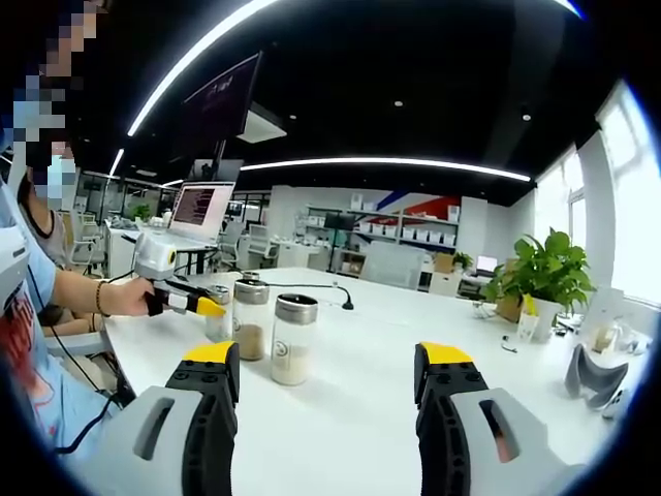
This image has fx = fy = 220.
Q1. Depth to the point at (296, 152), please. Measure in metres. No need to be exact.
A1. The point at (296, 152) lies at roughly 4.28 metres from the camera.

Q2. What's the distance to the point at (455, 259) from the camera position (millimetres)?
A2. Seen from the camera, the point at (455, 259) lies at a depth of 2773 millimetres.

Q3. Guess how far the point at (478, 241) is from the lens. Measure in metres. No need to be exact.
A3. The distance from the camera to the point at (478, 241) is 4.14 metres.

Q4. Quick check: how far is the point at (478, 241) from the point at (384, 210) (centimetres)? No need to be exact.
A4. distance from the point at (478, 241) to the point at (384, 210) is roughly 243 centimetres

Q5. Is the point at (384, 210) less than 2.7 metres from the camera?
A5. No

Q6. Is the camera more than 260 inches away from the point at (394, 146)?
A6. No

